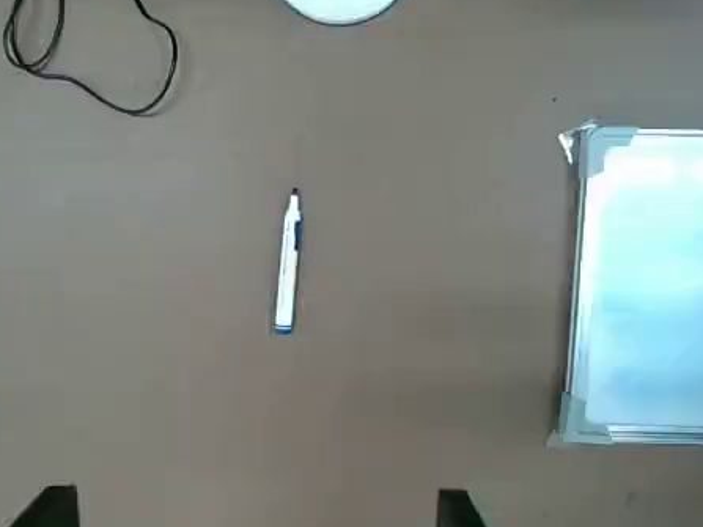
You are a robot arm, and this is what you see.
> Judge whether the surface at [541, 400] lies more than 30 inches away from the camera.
no
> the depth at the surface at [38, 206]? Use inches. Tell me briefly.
22.2 inches.
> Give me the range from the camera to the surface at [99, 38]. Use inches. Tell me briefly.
22.1 inches or so.
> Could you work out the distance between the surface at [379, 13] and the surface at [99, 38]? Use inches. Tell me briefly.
My estimate is 10.3 inches.
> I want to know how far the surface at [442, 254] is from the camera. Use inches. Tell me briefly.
The surface at [442, 254] sits about 23.3 inches away.
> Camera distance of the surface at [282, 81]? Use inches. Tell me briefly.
That's 22.6 inches.
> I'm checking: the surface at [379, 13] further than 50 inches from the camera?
no
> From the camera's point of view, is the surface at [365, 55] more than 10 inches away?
yes
